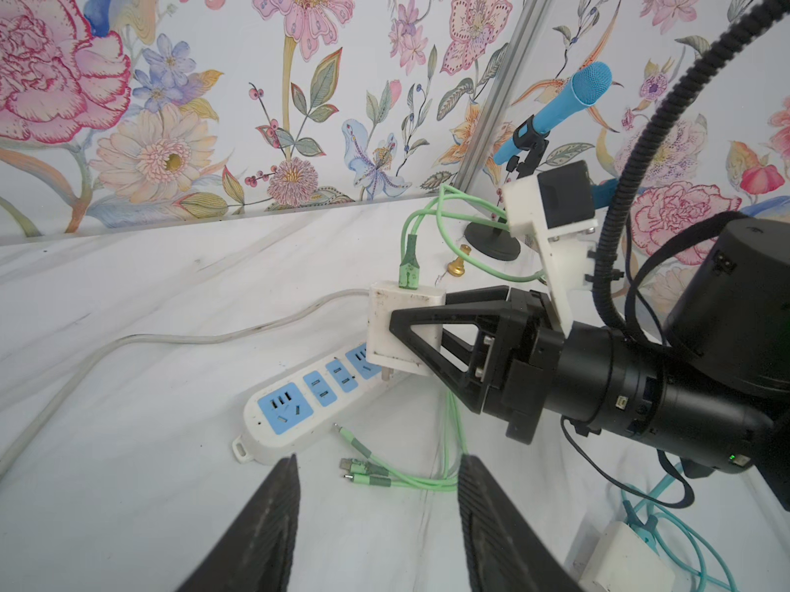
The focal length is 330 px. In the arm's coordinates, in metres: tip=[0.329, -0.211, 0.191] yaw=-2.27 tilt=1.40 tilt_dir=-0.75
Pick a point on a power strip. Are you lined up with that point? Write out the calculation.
Power strip: at (292, 414)
Going straight down, the gripper lands: below the image
Gap right in the image ≈ -0.033 m
Gap up in the image ≈ 0.111 m
Image right, in the arm's axes = (cos(yaw), sin(yaw)) = (cos(-2.27), sin(-2.27)) = (-0.644, -0.765)
Image up, in the arm's axes = (-sin(yaw), cos(yaw)) = (0.765, -0.644)
Move = gap right × image right + gap up × image up = -0.033 × (-0.644, -0.765) + 0.111 × (0.765, -0.644) = (0.106, -0.046) m
New position = tip + move = (0.329, -0.211) + (0.106, -0.046) = (0.435, -0.257) m
Distance to move = √(0.106² + (-0.046)²) = 0.116 m
Lined up (within 0.02 m)? 0.116 ≥ 0.02, so no
